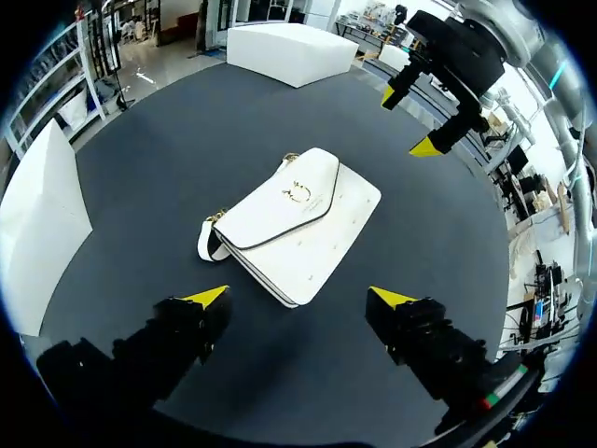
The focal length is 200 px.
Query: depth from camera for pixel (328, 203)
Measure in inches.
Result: Pixel (328, 203) appears at a camera distance of 9.8 inches.
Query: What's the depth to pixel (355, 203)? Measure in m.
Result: In camera coordinates, pixel (355, 203) has a depth of 0.263 metres.
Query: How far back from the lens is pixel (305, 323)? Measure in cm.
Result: Pixel (305, 323) is at a depth of 23.6 centimetres.
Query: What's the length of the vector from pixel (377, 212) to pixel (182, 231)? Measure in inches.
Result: Measured in 3D, the distance from pixel (377, 212) to pixel (182, 231) is 12.8 inches.
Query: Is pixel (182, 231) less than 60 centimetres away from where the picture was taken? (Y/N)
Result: Y
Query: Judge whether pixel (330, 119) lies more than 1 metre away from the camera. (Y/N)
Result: N
